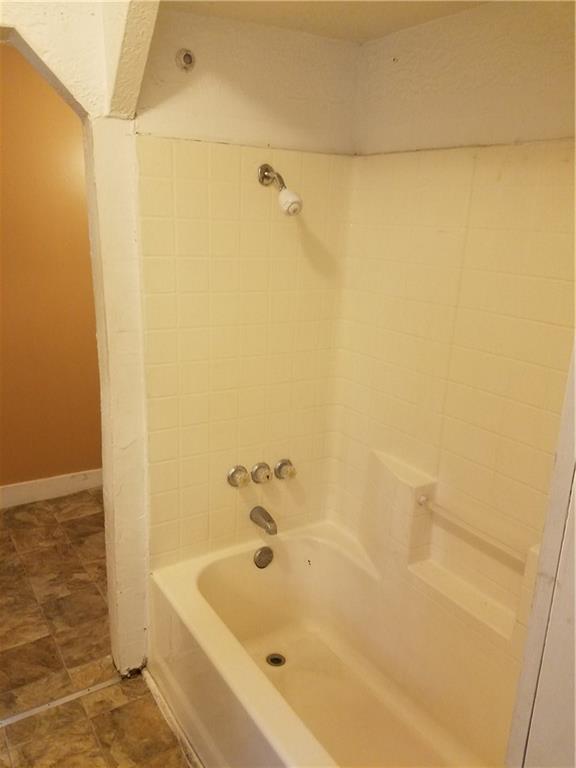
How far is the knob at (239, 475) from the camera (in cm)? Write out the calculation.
Endpoints: (226, 478), (250, 478)
Actual size ≈ 8.8 cm
Apparent size = 250 − 226 = 24 px
Focal length ≈ 580 px
Distance from the camera = focal length × actual size ÷ apparent size = 580 × 8.8 ÷ 24 = 212.7 cm
